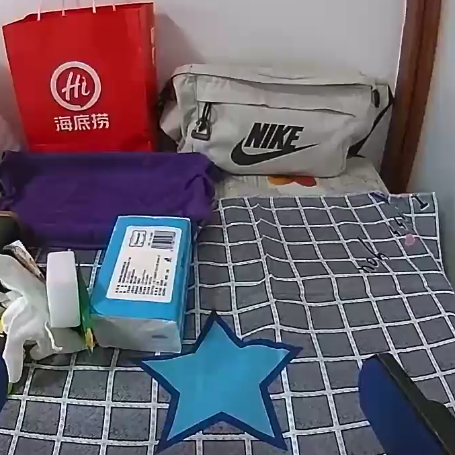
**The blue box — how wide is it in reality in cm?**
9.4 centimetres.

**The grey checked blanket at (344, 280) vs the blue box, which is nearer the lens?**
The blue box.

